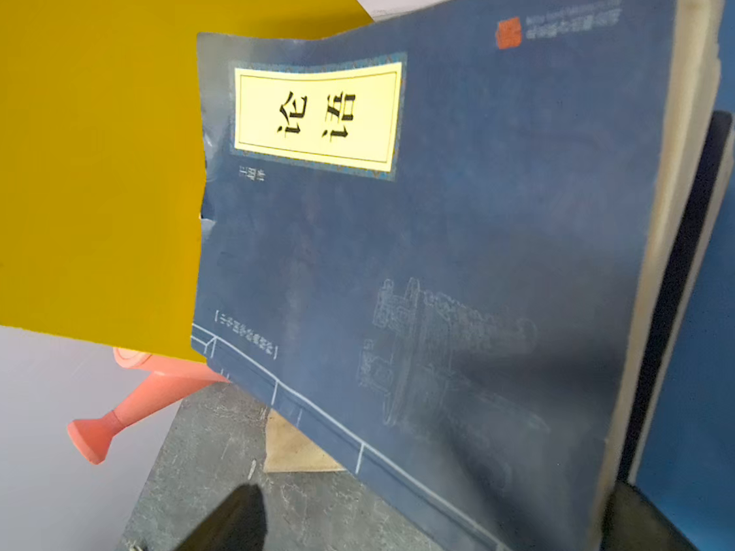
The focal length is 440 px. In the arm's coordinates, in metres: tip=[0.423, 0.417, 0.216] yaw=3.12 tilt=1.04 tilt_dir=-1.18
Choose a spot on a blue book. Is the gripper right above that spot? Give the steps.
Blue book: pixel (454, 158)
Spot straight below the gripper: (476, 504)
Offset right in the image ≈ 0.012 m (measured parallel to the ground, though from here the point appears left of the landing spot)
Offset up in the image ≈ 0.078 m
Image right, in the arm's axes = (cos(yaw), sin(yaw)) = (cos(3.12), sin(3.12)) = (-1.000, 0.022)
Image up, in the arm's axes = (-sin(yaw), cos(yaw)) = (-0.022, -1.000)
Move = offset right · image right + offset up · image up = 0.012 · (-1.000, 0.022) + 0.078 · (-0.022, -1.000) = (-0.014, -0.078) m
Target = tip + move = (0.423, 0.417) + (-0.014, -0.078) = (0.409, 0.339) m
Length of the move = √((-0.014)² + (-0.078)²) = 0.079 m
Lined up (within 0.02 m)? 0.079 ≥ 0.02, so no
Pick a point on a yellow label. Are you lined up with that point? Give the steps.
Yellow label: pixel (315, 117)
Spot straight below the gripper: (476, 504)
Offset right in the image ≈ -0.041 m
Offset up in the image ≈ 0.114 m
Image right, in the arm's axes = (cos(yaw), sin(yaw)) = (cos(3.12), sin(3.12)) = (-1.000, 0.022)
Image up, in the arm's axes = (-sin(yaw), cos(yaw)) = (-0.022, -1.000)
Move = offset right · image right + offset up · image up = -0.041 · (-1.000, 0.022) + 0.114 · (-0.022, -1.000) = (0.038, -0.115) m
Target = tip + move = (0.423, 0.417) + (0.038, -0.115) = (0.461, 0.302) m
Length of the move = √(0.038² + (-0.115)²) = 0.121 m
Lined up (within 0.02 m)? 0.121 ≥ 0.02, so no
